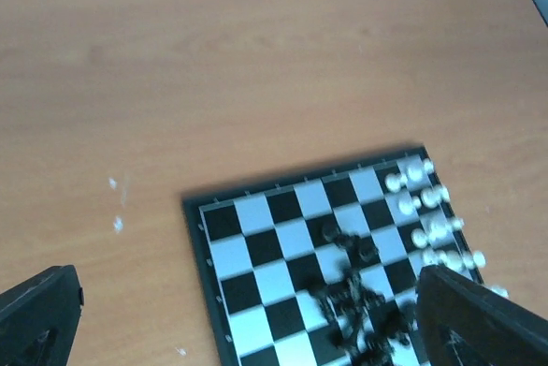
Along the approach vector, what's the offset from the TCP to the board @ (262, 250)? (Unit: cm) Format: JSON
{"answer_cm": 19.6}

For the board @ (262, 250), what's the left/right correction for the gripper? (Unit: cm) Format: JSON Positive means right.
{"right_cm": 1.4}

